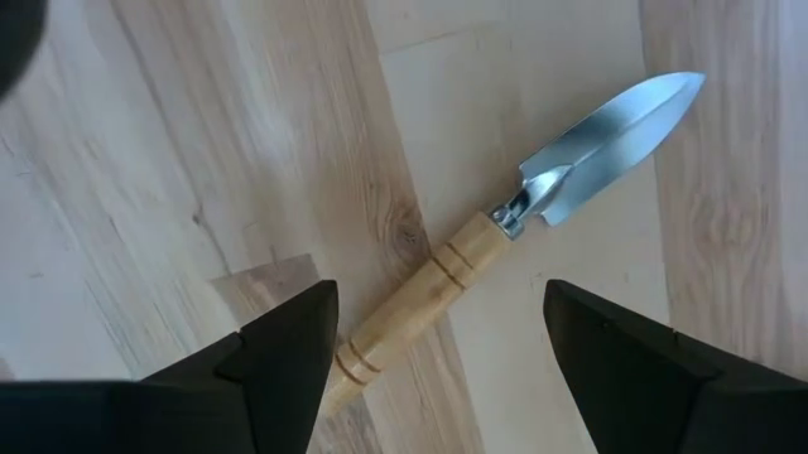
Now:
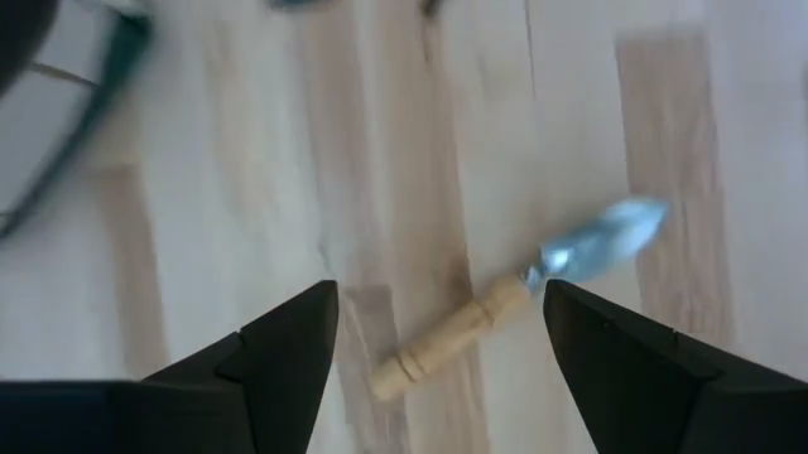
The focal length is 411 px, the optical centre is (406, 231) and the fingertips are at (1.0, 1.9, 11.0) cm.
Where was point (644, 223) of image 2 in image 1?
[666, 111]
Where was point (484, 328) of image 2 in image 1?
[452, 297]
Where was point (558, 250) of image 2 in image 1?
[545, 171]
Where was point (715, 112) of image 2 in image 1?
out of view
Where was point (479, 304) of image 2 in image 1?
[440, 266]
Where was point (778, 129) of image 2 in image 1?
out of view
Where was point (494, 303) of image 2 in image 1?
[461, 261]
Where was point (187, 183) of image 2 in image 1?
out of view
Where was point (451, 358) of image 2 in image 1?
[413, 340]
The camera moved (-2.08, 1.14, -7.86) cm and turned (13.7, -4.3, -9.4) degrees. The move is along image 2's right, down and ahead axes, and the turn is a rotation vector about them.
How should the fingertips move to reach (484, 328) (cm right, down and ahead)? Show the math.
Same point in image 1: (452, 297)
Lens distortion: small
With the camera's turn undone = (452, 297) rotated by (-13.7, 4.3, 9.4) degrees = (467, 415)
Parallax in y = 415 − 328 = 87 px
Pixels from centre = 415 − 231 = 184 px
Depth = (focal length × move down − pixels from centre × move ahead) / parallax = (411 × 1.14 − 184 × (-7.86)) / 87 = (468.54 − (-1446.24)) / 87 = 1914.78 / 87 = 22.0 cm
Right of the camera = (x − centre x) × depth / focal length = (484 − 406) × 22.0 / 411 = 4.2 cm
Down from the camera = (y − centre y) × depth / focal length = (328 − 231) × 22.0 / 411 = 5.2 cm
From the fingertips = (right, down, depth) − fingertips = (4.2, 5.2, 22.0) − (1.0, 1.9, 11.0) = (3.2, 3.3, 11.0) cm
Would the fingertips close on that exact spot? no
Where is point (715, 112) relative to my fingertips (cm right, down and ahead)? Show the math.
Same point in image 1: out of view, so can't triangulate
Depth by eye ≈ 22.8 cm
Right of the camera ≈ 17.4 cm
Down from the camera ≈ -6.7 cm
From the fingertips = (right, down, depth) − fingertips = (17.4, -6.7, 22.8) − (1.0, 1.9, 11.0) = (16.4, -8.6, 11.8) cm
Would the fingertips close on that exact spot? no
